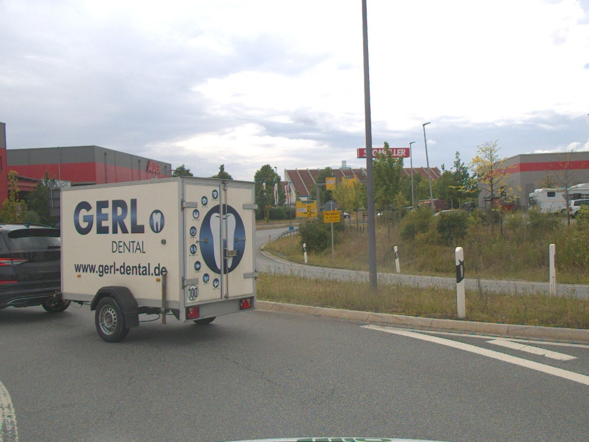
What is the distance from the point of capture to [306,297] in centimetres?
1130

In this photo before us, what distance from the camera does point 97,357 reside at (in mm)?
7219

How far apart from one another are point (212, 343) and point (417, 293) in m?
5.21

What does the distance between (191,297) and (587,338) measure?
16.2 ft

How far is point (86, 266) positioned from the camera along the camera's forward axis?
8712 mm

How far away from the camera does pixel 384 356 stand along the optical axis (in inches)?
265

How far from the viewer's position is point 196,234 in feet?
24.3

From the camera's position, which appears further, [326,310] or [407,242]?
[407,242]

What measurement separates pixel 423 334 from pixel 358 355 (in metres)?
1.40

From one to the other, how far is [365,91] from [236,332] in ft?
18.3

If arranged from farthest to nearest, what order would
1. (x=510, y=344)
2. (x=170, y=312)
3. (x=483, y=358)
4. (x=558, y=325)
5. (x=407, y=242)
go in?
(x=407, y=242)
(x=170, y=312)
(x=558, y=325)
(x=510, y=344)
(x=483, y=358)

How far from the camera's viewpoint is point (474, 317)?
8472 millimetres

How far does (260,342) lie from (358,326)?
170cm

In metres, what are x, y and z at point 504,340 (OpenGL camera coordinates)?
(2.63, -1.42, -7.37)

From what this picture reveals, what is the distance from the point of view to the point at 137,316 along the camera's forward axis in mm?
7659

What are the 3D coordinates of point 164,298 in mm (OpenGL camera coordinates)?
(-1668, -947, -7698)

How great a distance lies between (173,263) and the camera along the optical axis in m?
7.64

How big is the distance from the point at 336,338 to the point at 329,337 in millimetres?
179

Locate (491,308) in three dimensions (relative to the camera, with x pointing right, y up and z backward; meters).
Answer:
(3.08, -1.31, -9.19)

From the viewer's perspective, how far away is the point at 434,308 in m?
9.39

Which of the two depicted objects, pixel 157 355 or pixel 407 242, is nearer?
pixel 157 355

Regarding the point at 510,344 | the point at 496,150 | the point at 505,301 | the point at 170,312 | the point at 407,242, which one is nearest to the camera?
the point at 510,344
